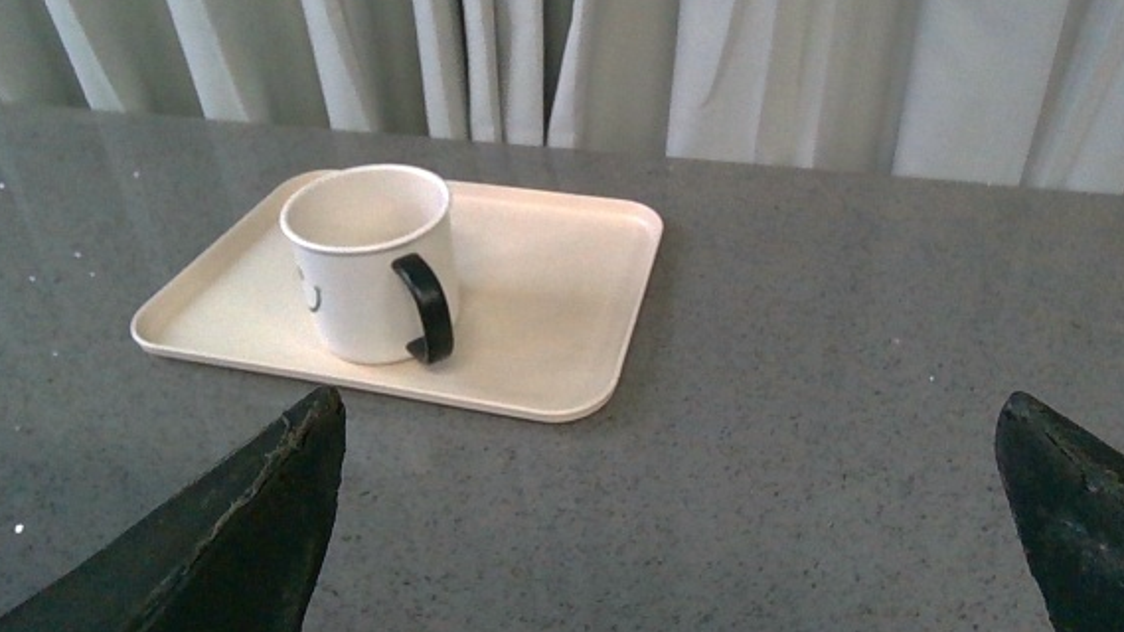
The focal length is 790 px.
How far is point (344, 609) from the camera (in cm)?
33.3
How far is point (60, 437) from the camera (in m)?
0.417
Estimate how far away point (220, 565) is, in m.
0.071
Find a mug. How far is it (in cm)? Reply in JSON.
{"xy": [366, 228], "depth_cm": 50.0}
